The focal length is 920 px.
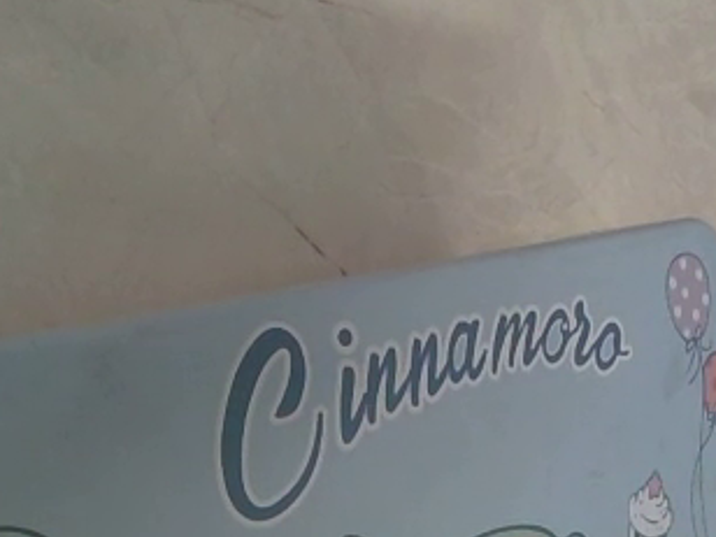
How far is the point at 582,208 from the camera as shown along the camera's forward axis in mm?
278

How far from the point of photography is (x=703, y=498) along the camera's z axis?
0.171 metres

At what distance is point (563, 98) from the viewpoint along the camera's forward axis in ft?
0.912

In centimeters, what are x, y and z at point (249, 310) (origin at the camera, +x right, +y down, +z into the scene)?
(-1.3, 0.5, 11.3)

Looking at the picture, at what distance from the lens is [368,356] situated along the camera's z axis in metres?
0.125

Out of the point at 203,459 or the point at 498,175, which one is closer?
the point at 203,459

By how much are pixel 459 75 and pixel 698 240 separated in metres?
0.094

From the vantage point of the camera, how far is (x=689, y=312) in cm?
17.3

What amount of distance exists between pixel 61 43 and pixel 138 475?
10.8cm

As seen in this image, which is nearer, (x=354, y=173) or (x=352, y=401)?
(x=352, y=401)

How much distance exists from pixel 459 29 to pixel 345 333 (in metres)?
0.152

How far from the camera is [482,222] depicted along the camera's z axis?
24.9 cm

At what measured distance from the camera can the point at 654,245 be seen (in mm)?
168

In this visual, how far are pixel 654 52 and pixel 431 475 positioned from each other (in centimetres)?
23.1

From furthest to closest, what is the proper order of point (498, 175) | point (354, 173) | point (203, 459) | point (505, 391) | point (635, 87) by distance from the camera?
point (635, 87), point (498, 175), point (354, 173), point (505, 391), point (203, 459)

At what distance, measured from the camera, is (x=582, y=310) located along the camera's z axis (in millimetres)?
152

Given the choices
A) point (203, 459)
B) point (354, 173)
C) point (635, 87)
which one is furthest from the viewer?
point (635, 87)

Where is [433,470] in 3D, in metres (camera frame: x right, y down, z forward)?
(0.011, 0.029, 0.129)

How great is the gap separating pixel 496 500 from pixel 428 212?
114 mm

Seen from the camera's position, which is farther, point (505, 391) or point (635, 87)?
point (635, 87)

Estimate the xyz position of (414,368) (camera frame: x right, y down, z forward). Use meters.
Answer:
(0.008, 0.014, 0.129)

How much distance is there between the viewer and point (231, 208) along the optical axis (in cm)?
20.1

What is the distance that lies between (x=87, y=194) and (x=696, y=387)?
12.4cm
